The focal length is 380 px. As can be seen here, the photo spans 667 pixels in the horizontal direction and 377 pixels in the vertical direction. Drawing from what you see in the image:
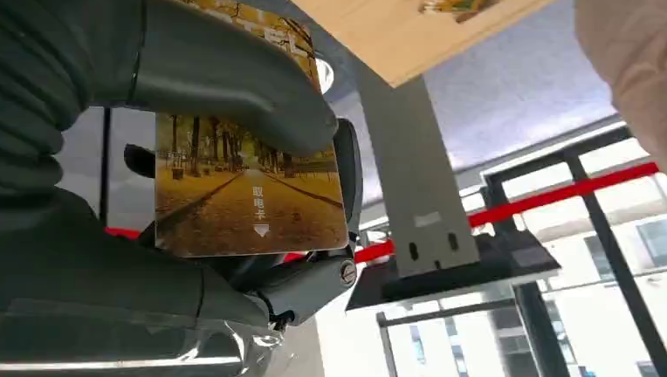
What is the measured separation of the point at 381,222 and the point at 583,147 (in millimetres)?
1680

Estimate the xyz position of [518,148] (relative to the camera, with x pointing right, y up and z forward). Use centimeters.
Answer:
(137.1, 29.6, 284.7)

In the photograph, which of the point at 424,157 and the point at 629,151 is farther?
the point at 629,151

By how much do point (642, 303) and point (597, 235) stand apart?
1.536ft

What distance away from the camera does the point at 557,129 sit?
262.9 centimetres

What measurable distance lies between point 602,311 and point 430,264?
7.457 ft

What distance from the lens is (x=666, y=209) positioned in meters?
2.52

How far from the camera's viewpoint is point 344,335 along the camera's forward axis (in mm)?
2876

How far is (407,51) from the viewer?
48.8 cm

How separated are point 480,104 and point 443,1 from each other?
185.9 centimetres

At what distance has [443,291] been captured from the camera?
0.85 meters

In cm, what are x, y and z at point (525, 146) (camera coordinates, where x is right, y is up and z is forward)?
(140.9, 31.2, 282.0)

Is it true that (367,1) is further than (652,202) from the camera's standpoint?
No

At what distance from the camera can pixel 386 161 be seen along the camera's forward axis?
1.05 m

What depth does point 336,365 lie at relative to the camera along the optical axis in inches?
106.19

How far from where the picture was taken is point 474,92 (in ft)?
6.54

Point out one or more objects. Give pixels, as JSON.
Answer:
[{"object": "card", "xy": [247, 185]}]

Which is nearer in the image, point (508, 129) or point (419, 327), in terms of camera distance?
point (508, 129)
